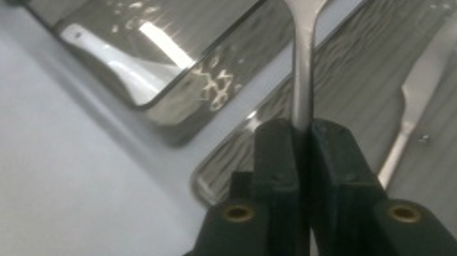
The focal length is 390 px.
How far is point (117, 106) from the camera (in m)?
0.283
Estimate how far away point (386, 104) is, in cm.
27.6
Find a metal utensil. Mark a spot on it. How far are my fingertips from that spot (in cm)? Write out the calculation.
Where the fingertips would meet: at (295, 146), depth ~ 11.2 cm
Metal utensil: at (425, 76), depth ~ 28.1 cm
Ahead = object depth - fingertip depth = 28.1 - 11.2 = 16.9 cm
Right of the fingertips ~ 10.8 cm
Down from the fingertips ~ -4.1 cm
Straight-line distance = sqrt(ahead**2 + right**2 + down**2) = sqrt(16.9**2 + 10.8**2 + (-4.1)**2) = 20.5 cm
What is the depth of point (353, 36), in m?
0.245
